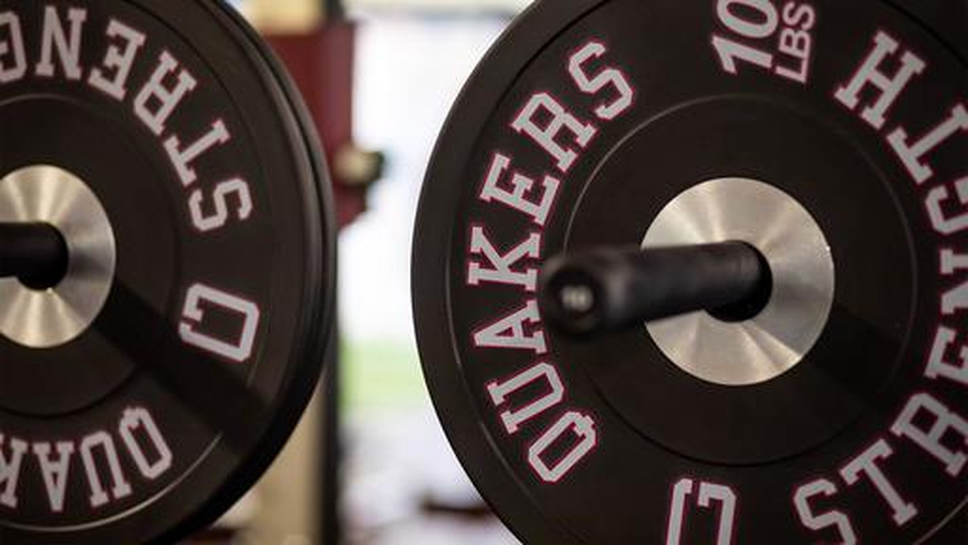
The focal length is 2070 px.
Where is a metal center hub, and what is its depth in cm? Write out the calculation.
Position in the image: (789, 286)
Opposite edges: (743, 178), (751, 383)
Apparent size = sqrt((751 - 743)^2 + (383 - 178)^2) = 205 px
True size ≈ 13.2 cm
Distance from the camera = focal length * true size / apparent size = 2070 * 13.2 / 205 = 133.3 cm
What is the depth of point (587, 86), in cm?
138.5
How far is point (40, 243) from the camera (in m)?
1.505
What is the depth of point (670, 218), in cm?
136.4
